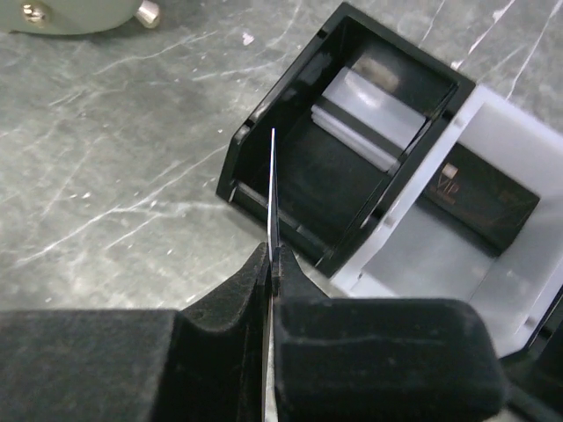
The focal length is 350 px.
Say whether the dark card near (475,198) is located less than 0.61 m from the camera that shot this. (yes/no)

yes

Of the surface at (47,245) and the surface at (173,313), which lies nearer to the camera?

the surface at (173,313)

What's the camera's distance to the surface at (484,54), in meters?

0.337 m

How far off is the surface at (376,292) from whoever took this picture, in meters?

0.266 m

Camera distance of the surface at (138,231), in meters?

0.324 m

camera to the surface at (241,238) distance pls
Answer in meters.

0.319 m

